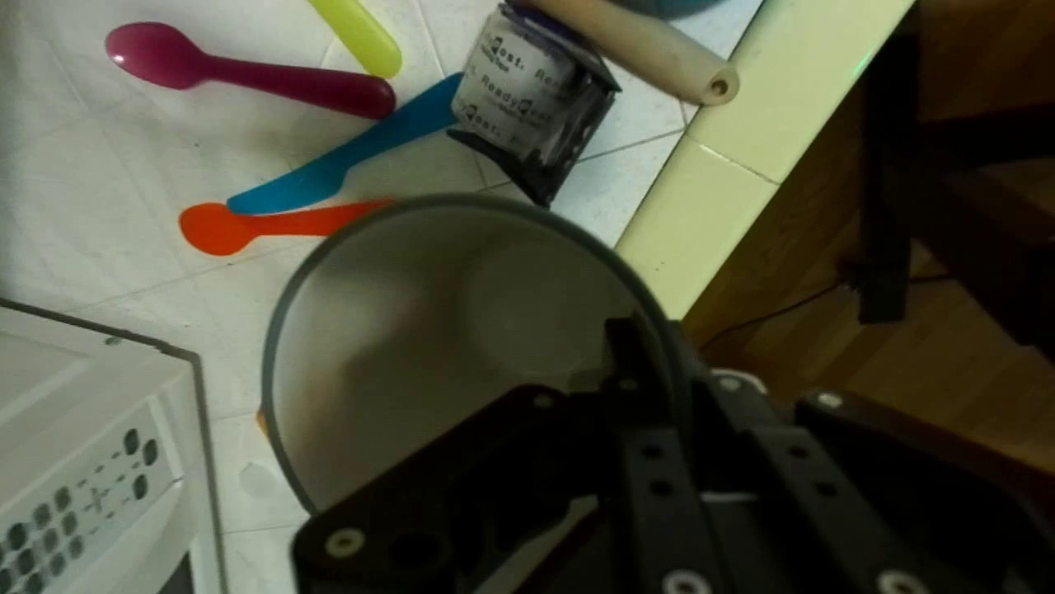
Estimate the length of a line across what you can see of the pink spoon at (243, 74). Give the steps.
Physical size ≈ 15.3 cm
Opposite edges: (105, 40), (391, 111)
Size in the image = sqrt((391 - 105)^2 + (111 - 40)^2) = 295 px
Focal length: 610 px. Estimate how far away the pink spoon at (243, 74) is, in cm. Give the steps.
Distance = focal length * physical size / size in the image = 610 * 15.3 / 295 = 31.6 cm
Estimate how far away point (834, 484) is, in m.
0.09
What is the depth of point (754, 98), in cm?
28.0
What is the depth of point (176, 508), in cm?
39.7
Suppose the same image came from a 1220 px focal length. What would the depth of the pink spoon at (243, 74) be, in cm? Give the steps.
Distance = focal length * physical size / size in the image = 1220 * 15.3 / 295 = 63.3 cm
